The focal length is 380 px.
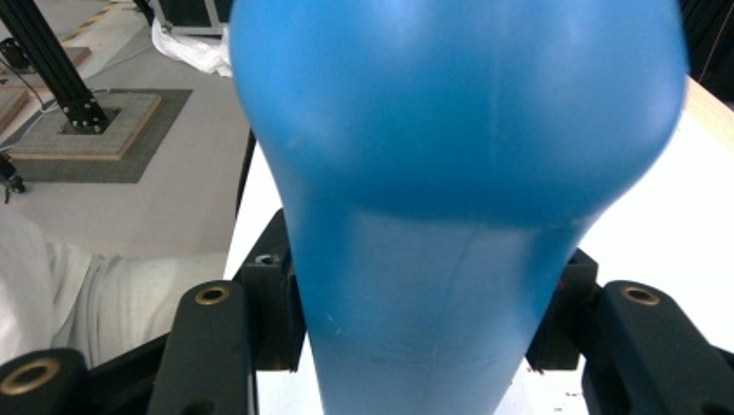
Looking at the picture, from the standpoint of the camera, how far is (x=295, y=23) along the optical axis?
0.04 metres

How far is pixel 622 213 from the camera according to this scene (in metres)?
0.33

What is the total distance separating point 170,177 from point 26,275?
1070mm

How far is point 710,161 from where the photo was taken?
38.3 cm

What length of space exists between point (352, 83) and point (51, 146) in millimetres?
1862

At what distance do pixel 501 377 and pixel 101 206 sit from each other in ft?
4.84

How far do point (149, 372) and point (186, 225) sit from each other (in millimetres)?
1236

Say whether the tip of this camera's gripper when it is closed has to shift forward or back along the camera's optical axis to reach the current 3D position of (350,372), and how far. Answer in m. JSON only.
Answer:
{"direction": "back", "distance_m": 0.036}

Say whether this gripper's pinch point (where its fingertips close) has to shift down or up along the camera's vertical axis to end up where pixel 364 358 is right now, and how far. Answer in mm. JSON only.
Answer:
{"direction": "down", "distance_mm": 22}

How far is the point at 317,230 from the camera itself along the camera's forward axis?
0.05 m

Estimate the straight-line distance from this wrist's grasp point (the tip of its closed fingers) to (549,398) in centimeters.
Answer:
19.5

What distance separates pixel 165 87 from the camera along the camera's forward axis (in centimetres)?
173.2

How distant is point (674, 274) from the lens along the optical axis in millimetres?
292

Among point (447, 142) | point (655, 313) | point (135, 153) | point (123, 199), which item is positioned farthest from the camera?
point (135, 153)

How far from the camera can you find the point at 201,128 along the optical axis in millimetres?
1517

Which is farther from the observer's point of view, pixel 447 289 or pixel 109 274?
pixel 109 274

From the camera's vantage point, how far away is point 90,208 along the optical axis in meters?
1.23

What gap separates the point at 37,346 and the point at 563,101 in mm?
440

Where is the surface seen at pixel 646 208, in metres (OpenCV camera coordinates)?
(0.254, 0.001, 0.338)

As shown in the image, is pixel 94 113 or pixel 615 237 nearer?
pixel 615 237

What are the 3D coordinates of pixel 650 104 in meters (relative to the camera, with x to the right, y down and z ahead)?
(0.029, -0.011, 0.039)

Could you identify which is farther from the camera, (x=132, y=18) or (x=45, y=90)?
(x=132, y=18)

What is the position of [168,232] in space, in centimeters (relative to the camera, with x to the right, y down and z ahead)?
(-61.5, 8.0, 116.7)

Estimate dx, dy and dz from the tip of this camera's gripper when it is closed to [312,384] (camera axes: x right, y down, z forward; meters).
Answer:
(-0.043, 0.107, 0.126)

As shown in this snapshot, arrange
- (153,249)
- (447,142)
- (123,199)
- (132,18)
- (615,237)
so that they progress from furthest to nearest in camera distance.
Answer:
(132,18) > (123,199) > (153,249) > (615,237) > (447,142)

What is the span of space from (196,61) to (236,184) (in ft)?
3.00

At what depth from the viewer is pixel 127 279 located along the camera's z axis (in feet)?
1.36
